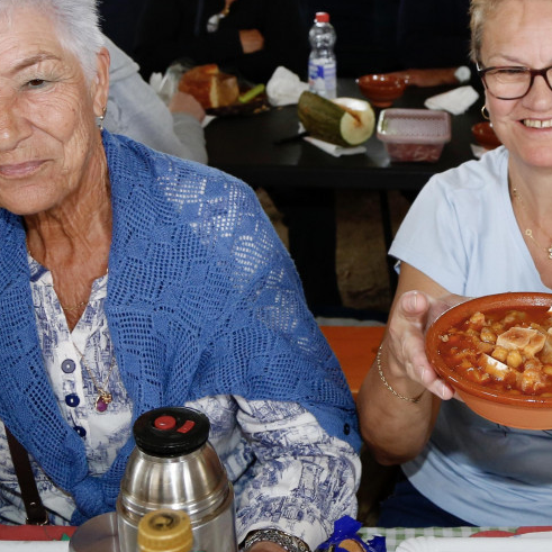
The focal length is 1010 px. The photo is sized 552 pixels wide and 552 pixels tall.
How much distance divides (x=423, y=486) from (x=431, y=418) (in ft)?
1.04

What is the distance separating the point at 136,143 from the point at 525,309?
2.48 ft

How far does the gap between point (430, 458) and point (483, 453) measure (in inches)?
5.0

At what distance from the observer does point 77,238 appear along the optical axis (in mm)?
1749

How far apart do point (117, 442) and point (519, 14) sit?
1061mm

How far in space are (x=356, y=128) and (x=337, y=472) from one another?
184 centimetres

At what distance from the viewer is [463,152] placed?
10.6 ft

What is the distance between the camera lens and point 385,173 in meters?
3.15

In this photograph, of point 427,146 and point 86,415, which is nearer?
point 86,415

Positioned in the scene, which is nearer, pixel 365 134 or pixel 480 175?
pixel 480 175

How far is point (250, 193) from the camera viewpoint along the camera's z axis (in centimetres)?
178

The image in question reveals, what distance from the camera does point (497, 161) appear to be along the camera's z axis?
2079 mm

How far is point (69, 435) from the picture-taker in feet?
5.61

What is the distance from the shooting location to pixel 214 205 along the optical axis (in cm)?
173

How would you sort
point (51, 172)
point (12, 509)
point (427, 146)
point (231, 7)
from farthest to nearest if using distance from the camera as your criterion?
point (231, 7)
point (427, 146)
point (12, 509)
point (51, 172)

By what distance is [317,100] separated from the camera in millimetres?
3337

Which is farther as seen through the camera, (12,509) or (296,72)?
(296,72)

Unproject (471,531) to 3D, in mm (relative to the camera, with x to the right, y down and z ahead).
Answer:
(284, 367, 1509)

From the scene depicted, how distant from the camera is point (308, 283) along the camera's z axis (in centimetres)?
415

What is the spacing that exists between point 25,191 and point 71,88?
178mm

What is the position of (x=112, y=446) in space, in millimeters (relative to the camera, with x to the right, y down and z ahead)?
(-272, 283, 1745)

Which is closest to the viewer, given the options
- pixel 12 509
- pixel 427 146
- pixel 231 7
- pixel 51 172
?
pixel 51 172

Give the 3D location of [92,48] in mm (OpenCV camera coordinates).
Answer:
(-300, -370, 1634)
